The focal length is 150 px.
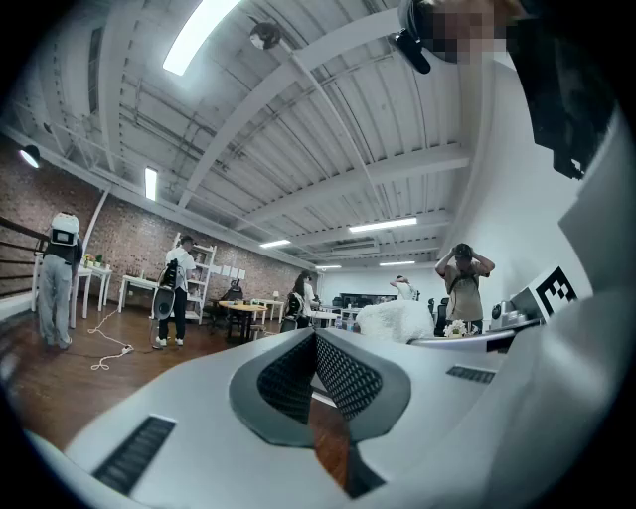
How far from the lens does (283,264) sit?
19.777 ft

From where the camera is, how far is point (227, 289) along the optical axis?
398.3cm

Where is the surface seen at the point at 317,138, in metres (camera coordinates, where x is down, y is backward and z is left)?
(-1.466, -1.650, -0.004)

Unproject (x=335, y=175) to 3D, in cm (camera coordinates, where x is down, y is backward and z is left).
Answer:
(-125.6, -226.2, -29.5)

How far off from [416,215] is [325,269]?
3.710m

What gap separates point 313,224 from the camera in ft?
13.172

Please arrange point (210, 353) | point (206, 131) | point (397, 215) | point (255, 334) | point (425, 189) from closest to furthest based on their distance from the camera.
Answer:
point (206, 131) → point (210, 353) → point (425, 189) → point (255, 334) → point (397, 215)

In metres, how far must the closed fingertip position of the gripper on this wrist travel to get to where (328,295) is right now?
5.763

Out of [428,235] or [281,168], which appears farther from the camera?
[428,235]

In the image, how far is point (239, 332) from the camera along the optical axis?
3.070 m

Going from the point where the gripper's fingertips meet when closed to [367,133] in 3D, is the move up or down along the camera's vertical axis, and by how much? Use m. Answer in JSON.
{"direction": "up", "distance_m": 1.536}

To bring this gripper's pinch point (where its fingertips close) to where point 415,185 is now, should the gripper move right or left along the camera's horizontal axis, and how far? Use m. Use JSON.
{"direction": "right", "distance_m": 1.698}

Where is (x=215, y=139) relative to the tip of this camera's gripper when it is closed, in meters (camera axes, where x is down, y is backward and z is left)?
(-1.389, -1.200, 1.211)

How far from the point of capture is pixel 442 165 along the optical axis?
1.379 m

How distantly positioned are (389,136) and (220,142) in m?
2.071

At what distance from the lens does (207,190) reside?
2732 mm

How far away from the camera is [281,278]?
5851 millimetres

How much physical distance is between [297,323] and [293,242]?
299.5 centimetres

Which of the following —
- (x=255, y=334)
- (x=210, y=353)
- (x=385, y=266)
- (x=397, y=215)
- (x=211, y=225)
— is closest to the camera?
(x=210, y=353)

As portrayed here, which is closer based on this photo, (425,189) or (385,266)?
(425,189)

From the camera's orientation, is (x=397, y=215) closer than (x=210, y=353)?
No

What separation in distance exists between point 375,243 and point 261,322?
4.393 m

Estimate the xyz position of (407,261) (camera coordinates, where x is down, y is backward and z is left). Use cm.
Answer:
(30.8, -453.0, -301.3)

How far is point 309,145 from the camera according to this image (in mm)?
1759

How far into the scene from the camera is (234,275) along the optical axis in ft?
13.904

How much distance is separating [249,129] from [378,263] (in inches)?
193.78

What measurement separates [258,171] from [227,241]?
2719mm
